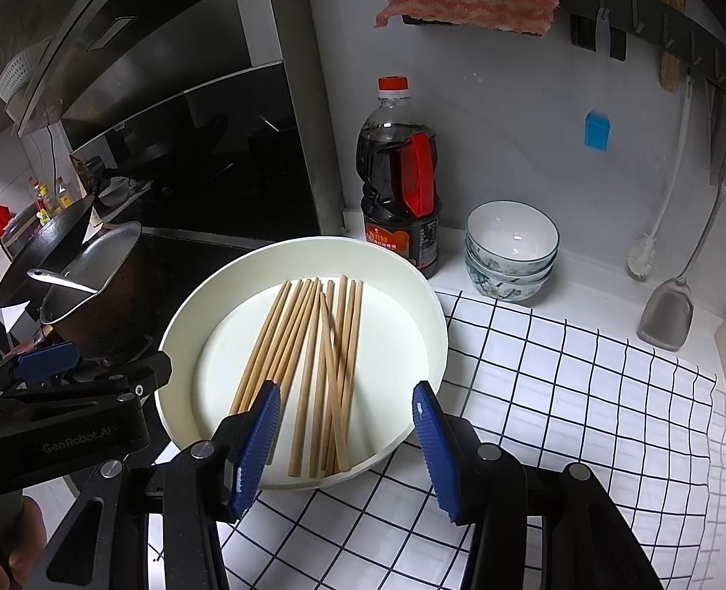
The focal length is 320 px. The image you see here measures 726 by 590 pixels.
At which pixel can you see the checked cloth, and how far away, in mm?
(551, 403), 282 mm

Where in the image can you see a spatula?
[669, 305]

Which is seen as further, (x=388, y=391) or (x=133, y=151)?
(x=133, y=151)

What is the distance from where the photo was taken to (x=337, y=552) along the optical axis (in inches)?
7.99

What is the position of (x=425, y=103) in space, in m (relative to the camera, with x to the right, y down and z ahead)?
(0.081, -0.244, 0.346)

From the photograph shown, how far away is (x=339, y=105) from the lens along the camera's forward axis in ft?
1.28

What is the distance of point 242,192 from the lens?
46.0 centimetres

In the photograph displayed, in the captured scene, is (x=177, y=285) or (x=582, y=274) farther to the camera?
(x=177, y=285)

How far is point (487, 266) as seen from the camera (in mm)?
339

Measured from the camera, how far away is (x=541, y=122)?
297mm

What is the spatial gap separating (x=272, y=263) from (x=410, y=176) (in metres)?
0.20

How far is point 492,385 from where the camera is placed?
1.009 ft

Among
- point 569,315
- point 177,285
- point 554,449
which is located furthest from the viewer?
point 177,285

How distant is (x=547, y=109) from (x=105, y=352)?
607 mm

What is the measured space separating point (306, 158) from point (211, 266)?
262 millimetres

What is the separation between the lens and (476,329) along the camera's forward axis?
0.35 meters

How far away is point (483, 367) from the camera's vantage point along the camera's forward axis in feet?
1.06

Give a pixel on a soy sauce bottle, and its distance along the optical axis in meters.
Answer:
(398, 181), 0.343 meters

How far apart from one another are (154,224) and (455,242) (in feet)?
2.21

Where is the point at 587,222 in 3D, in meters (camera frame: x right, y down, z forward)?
(0.308, -0.104, 0.348)
